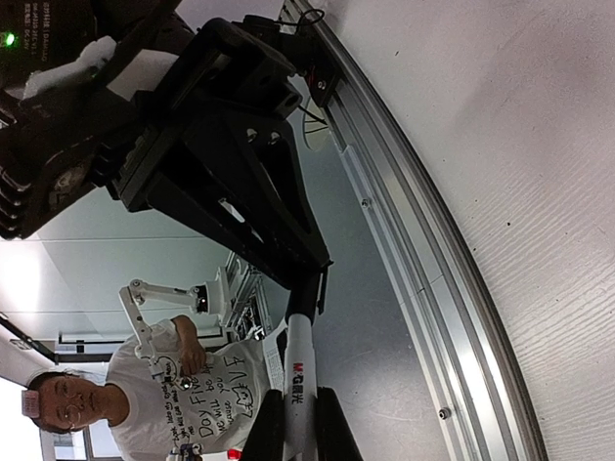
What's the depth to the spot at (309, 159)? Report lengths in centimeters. 53
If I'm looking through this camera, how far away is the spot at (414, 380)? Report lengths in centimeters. 32
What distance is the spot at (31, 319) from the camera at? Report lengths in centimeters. 245
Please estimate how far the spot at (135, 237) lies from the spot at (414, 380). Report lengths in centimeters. 182
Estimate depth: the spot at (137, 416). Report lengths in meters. 0.79
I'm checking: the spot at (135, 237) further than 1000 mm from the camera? yes
